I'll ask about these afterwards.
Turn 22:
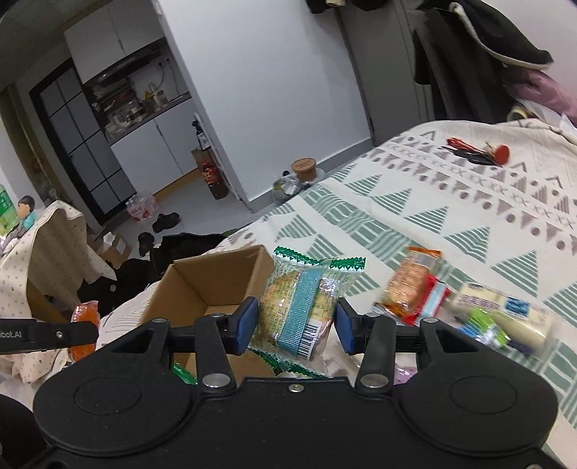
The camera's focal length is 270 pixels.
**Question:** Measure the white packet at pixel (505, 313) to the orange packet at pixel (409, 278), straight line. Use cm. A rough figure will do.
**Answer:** 12 centimetres.

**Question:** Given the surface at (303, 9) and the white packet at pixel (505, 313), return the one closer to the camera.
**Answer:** The white packet at pixel (505, 313).

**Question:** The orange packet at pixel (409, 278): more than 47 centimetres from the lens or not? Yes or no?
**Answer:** No.

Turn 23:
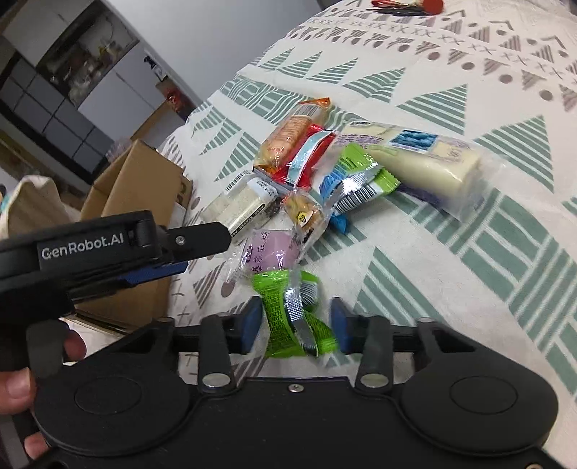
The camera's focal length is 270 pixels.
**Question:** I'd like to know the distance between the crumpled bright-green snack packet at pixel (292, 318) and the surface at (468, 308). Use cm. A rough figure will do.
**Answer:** 9 centimetres.

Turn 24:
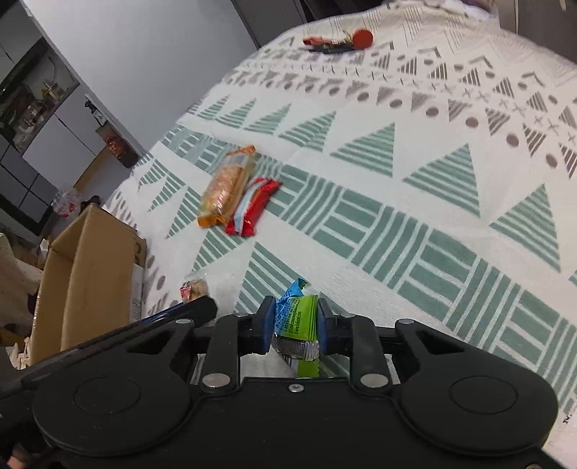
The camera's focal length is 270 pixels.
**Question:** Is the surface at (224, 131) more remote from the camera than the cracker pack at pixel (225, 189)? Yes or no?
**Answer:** Yes.

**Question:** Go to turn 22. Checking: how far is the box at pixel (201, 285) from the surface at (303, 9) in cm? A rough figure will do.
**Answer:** 152 centimetres.

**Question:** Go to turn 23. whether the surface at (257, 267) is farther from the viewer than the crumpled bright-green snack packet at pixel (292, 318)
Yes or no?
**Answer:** Yes.

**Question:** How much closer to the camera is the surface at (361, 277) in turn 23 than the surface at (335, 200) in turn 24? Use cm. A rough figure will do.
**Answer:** 7 centimetres.

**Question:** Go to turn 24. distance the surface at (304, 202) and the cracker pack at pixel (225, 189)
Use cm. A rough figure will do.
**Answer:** 9 centimetres.

